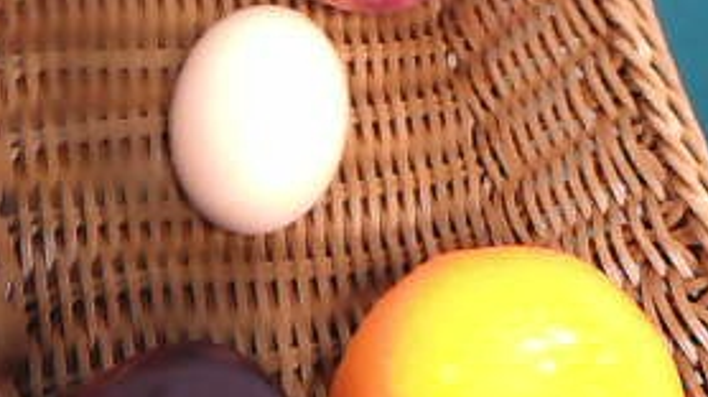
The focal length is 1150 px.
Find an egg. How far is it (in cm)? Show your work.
Pixel: (258, 95)
Edge pixels: (258, 6), (258, 232)
Span in the image = 232 − 6 = 226 px
Real span ≈ 5.6 cm
Distance = focal length × real span / span in the image = 1150 × 5.6 / 226 = 28.5 cm
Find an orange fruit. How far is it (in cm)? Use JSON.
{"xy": [508, 362], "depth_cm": 23.6}
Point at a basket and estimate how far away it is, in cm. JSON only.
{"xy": [11, 235], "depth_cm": 27.9}
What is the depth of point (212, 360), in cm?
22.5
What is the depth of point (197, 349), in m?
0.228
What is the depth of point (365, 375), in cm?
24.3
